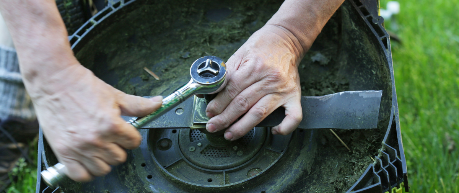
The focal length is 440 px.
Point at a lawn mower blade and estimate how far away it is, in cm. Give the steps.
Position in the image: (310, 107)
Endpoints: (125, 118), (378, 108)
Apparent size = sqrt((378 - 125)**2 + (118 - 108)**2) = 253 px
Physical size ~ 33.0 cm
Distance from the camera = focal length * physical size / apparent size = 440 * 33.0 / 253 = 57.4 cm
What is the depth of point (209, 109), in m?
0.56
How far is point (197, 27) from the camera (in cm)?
74.4
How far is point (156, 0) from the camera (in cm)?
69.5
